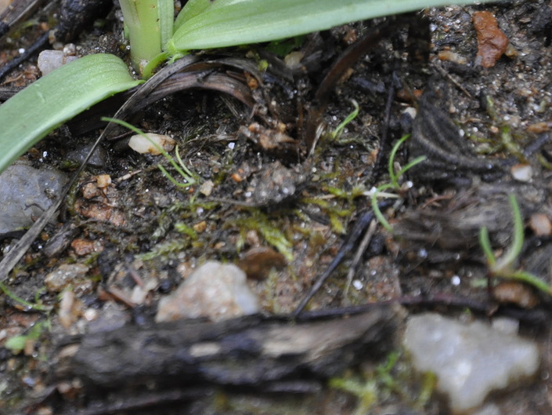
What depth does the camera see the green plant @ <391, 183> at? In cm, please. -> 17.3 cm
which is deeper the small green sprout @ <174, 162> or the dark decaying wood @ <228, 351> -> the small green sprout
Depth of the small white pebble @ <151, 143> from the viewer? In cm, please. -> 18.5 cm
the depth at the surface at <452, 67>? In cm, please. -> 18.6 cm
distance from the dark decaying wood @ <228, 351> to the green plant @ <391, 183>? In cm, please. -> 4.5 cm
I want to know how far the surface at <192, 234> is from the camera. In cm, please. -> 17.2 cm
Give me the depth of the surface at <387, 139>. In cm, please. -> 17.9 cm
